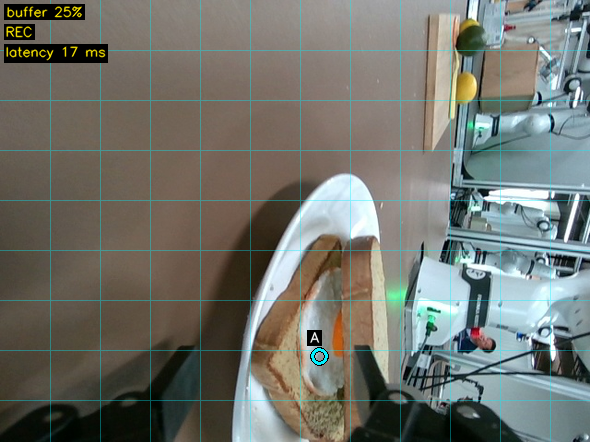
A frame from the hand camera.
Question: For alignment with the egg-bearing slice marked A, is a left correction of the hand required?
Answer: nope

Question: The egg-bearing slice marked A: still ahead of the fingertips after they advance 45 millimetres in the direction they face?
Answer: yep

